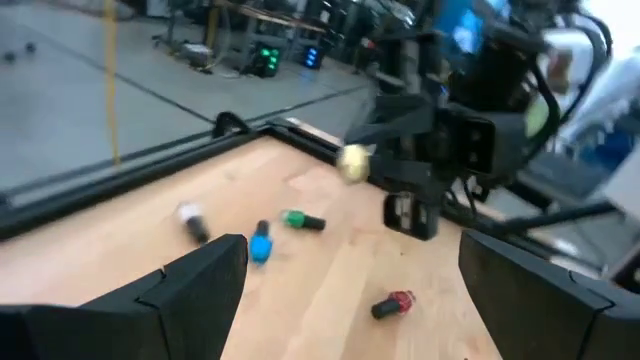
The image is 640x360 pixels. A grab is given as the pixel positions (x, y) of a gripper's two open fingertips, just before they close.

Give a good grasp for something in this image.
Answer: [[171, 226], [210, 222]]

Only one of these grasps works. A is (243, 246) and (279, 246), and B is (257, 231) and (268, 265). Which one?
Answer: A

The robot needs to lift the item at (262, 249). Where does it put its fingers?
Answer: [[246, 242], [277, 245]]

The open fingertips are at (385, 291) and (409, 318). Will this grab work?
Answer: Yes

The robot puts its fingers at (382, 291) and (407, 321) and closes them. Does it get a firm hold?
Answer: Yes

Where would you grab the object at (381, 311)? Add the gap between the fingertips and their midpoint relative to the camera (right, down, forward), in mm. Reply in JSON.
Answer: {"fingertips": [[381, 290], [405, 322]], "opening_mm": 45, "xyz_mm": [79, 138, 364]}

